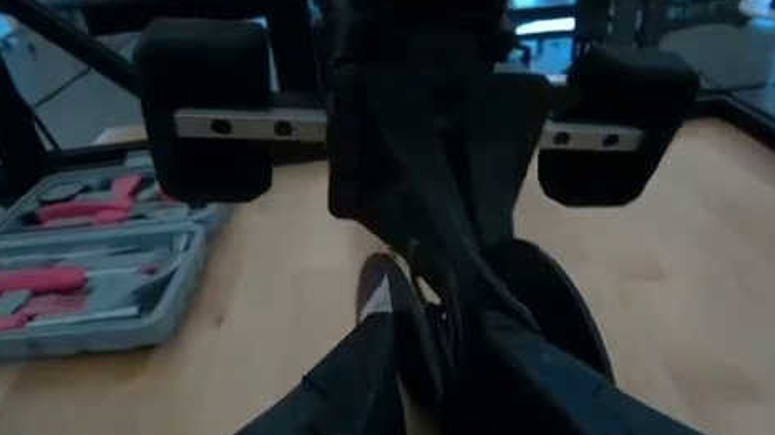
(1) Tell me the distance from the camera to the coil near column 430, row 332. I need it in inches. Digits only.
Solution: 4.3
